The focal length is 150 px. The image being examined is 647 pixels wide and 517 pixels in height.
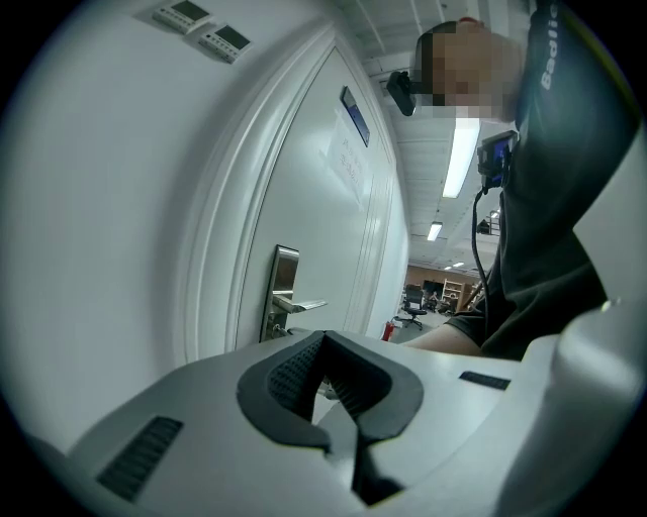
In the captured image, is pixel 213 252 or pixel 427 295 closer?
pixel 213 252

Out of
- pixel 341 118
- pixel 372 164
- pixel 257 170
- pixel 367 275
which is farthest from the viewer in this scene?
pixel 367 275

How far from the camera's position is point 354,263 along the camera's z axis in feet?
2.331

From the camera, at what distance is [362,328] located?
106.1cm

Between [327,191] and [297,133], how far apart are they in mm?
184

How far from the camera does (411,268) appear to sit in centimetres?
451.2

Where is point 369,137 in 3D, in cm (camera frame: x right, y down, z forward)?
(24.0, -63.0, 66.1)

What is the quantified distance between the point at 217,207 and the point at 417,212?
3.316 metres

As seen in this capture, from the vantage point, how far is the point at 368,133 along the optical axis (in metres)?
0.635

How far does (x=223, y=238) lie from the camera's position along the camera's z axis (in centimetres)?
21.1

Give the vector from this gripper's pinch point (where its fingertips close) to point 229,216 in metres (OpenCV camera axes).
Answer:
(-0.154, -0.118, 0.103)

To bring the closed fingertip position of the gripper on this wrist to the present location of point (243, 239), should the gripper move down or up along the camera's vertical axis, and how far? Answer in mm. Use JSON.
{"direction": "up", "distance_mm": 85}

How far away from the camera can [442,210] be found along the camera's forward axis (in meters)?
2.327

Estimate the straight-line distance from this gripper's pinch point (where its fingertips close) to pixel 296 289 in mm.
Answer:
310

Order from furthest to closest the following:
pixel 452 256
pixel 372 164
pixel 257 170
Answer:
1. pixel 452 256
2. pixel 372 164
3. pixel 257 170

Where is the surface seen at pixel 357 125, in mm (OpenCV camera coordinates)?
(146, -573, 531)

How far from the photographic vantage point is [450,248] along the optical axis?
3.384 meters

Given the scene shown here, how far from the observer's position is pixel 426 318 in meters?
3.747

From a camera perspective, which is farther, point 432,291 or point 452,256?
point 432,291

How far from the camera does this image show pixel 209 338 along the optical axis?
0.664ft

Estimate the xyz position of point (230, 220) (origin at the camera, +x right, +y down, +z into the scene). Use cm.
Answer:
(-14.7, -5.9, 21.7)

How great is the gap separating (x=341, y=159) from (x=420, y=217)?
122.94 inches

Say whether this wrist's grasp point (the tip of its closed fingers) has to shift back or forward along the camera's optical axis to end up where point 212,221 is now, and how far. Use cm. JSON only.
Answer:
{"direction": "forward", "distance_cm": 7.6}

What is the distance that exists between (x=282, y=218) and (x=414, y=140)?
176.8cm

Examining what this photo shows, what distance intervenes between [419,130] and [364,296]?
162.6cm

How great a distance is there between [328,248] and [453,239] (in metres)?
4.031
